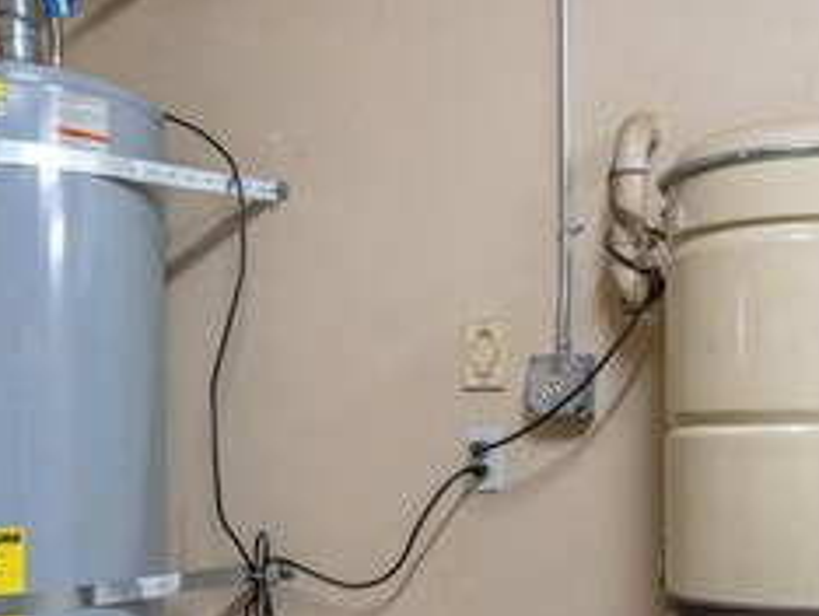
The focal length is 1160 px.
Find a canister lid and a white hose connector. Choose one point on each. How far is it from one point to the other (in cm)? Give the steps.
Canister lid: at (792, 145), depth ≈ 163.6 cm
White hose connector: at (631, 204), depth ≈ 193.0 cm
Offset across the image ≈ 17.6 cm
Depth offset = 193.0 - 163.6 = 29.4 cm
Total distance = √(offset across the image² + depth offset²) = √(17.6² + 29.4²) = 34.3 cm
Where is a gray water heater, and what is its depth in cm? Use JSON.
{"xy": [5, 474], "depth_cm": 202.6}
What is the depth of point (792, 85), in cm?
191.6
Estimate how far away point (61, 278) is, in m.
2.069
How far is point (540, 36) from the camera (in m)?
2.133
